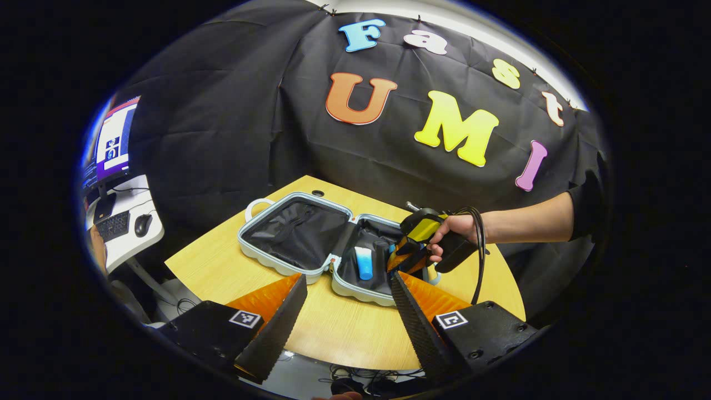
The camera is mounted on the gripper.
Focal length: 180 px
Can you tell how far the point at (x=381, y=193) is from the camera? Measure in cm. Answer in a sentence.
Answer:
From where the picture was taken, the point at (x=381, y=193) is about 83.3 centimetres away.
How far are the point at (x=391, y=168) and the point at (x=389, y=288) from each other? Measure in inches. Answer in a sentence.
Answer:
Between the point at (x=391, y=168) and the point at (x=389, y=288), the distance is 22.7 inches.
